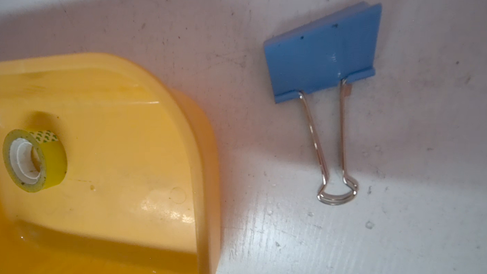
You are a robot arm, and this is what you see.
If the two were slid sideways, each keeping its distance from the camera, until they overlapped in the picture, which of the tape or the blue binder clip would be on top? the blue binder clip
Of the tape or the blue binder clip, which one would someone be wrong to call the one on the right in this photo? the tape
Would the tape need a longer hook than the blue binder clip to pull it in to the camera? yes
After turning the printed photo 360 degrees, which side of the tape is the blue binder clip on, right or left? right
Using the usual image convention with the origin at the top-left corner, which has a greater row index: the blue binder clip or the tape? the tape
